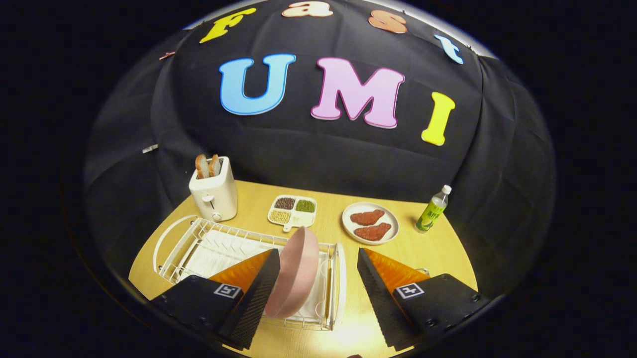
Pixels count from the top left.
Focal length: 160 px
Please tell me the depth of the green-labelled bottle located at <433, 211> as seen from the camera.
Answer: Approximately 43.7 cm.
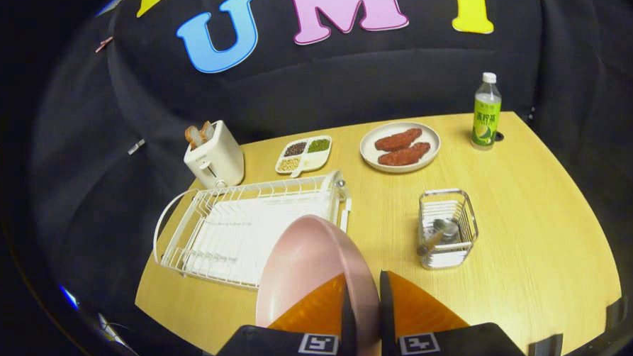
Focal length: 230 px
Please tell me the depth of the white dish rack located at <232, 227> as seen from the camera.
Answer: Approximately 52.9 cm.
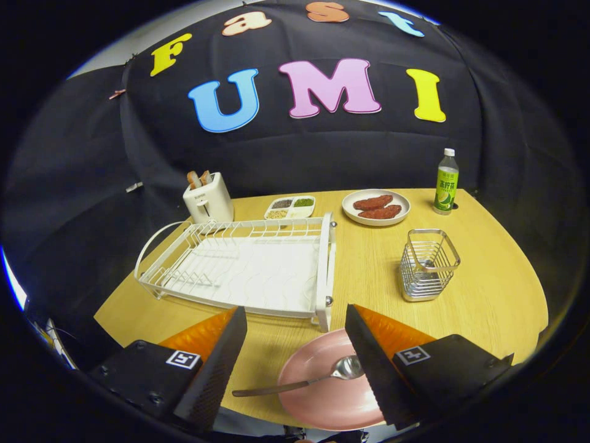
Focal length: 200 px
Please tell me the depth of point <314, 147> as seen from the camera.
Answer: Approximately 71.0 cm.
